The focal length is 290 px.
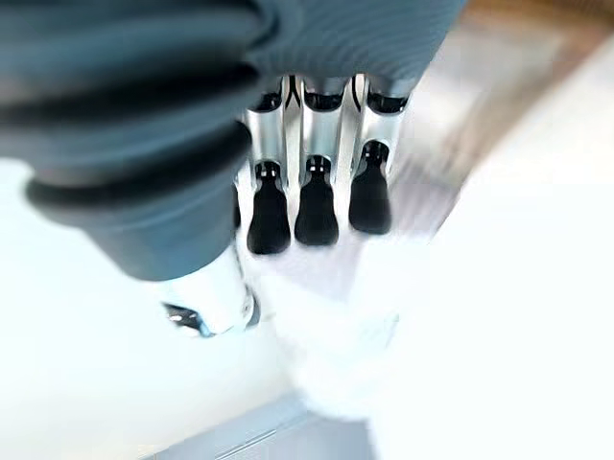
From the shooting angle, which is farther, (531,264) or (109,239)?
(531,264)

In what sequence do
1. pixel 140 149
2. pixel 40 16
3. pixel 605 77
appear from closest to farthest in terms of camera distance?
pixel 40 16, pixel 140 149, pixel 605 77

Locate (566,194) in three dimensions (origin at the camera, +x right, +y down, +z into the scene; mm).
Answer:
(186, -33, 200)

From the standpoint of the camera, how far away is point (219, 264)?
0.22 meters

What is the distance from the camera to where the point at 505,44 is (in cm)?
19.1

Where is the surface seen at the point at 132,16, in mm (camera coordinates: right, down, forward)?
(-24, -32, 41)

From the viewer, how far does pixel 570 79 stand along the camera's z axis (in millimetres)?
183

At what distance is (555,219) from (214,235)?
0.781 feet

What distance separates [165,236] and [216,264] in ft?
0.39

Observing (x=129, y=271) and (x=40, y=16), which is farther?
(x=129, y=271)

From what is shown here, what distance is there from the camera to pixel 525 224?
0.721 feet

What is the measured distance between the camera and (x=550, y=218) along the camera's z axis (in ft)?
0.69

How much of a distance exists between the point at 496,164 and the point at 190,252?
22.3 centimetres

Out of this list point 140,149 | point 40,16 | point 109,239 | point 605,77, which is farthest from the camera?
point 605,77

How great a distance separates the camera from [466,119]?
216mm

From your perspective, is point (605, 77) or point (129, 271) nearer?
point (129, 271)

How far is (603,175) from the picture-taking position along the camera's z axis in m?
0.19

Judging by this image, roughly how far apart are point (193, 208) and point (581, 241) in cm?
26.0

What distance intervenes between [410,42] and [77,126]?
0.220 ft

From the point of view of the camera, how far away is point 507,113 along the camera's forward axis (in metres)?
0.20

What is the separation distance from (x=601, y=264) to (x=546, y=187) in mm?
67

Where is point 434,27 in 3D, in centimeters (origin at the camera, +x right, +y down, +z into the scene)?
(2.8, -4.5, 6.1)

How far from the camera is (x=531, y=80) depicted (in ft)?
0.63
